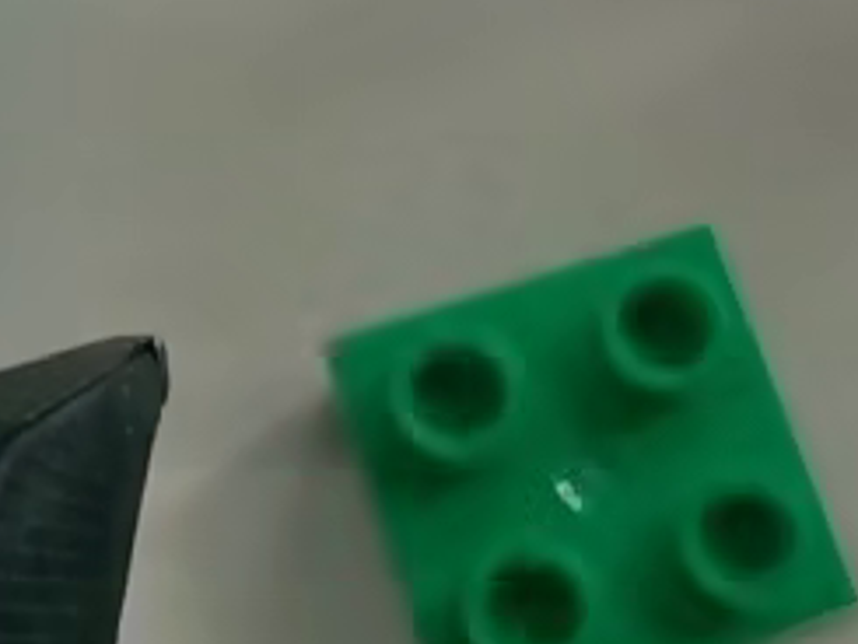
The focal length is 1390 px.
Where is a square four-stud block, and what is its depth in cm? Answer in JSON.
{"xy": [593, 491], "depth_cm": 10.4}
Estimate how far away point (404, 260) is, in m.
0.111
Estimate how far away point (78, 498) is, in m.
0.082
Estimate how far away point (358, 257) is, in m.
0.112
